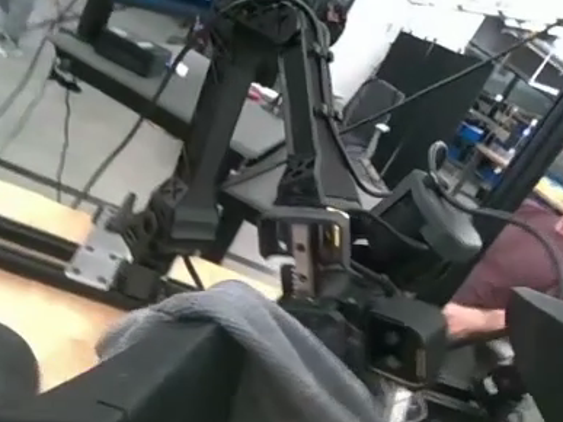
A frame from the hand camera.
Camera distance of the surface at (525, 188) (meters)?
Depth: 0.57 meters.
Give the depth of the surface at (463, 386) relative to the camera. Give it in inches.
31 inches.
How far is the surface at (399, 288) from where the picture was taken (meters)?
Maybe 0.36 meters.
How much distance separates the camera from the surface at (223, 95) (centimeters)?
53 centimeters or so.
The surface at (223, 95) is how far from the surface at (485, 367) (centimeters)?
The distance is about 63 centimeters.
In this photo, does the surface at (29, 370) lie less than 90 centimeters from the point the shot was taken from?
Yes.
